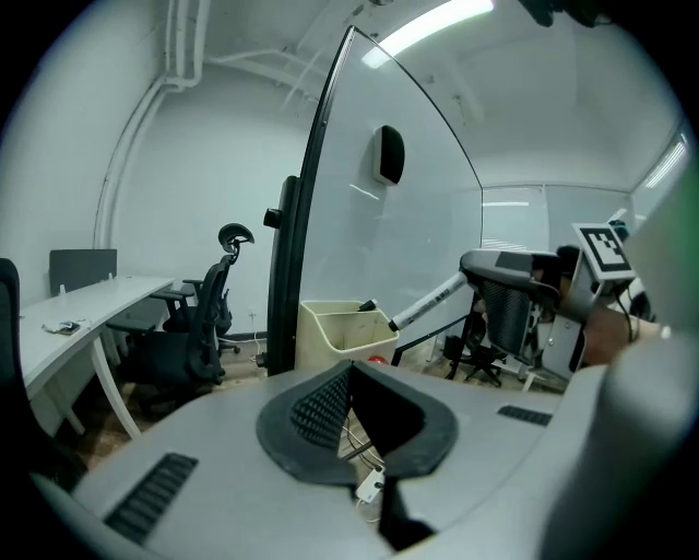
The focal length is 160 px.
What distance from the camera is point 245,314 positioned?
1.766m

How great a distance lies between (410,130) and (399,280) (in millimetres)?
397

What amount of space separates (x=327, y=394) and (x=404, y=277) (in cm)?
34.8

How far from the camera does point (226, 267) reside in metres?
0.783

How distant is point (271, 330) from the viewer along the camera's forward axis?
21.5 centimetres

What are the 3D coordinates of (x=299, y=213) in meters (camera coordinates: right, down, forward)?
(-0.066, -0.089, 0.208)

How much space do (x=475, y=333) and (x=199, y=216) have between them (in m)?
3.024

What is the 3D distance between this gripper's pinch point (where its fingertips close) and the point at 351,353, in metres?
0.064

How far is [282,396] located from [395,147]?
0.375 meters

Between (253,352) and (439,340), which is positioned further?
(439,340)

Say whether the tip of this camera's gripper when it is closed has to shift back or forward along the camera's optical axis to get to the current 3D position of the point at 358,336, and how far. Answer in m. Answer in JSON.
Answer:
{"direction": "forward", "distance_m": 0.132}

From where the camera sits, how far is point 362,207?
0.899ft

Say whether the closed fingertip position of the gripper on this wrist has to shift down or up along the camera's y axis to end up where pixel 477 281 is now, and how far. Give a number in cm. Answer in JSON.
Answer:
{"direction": "up", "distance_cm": 5.1}

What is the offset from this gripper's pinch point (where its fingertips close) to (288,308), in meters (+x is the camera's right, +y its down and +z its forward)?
(-0.092, -0.012, 0.112)

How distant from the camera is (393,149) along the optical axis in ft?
0.830

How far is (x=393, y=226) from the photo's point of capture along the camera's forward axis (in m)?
0.333

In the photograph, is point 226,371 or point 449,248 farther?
point 226,371

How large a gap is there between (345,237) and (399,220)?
0.499 ft

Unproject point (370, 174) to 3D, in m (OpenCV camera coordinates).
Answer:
(0.041, -0.196, 0.275)

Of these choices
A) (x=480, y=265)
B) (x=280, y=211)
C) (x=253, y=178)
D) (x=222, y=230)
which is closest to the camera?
(x=480, y=265)

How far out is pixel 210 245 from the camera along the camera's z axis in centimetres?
139.1

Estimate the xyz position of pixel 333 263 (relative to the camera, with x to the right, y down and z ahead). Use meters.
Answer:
(-0.024, -0.026, 0.258)

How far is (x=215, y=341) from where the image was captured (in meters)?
0.802

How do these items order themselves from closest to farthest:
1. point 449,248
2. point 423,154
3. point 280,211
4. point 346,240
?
point 280,211, point 346,240, point 423,154, point 449,248

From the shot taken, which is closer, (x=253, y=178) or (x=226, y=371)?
(x=226, y=371)

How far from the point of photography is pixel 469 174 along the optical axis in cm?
66.9

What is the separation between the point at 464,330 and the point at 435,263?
2.817 feet
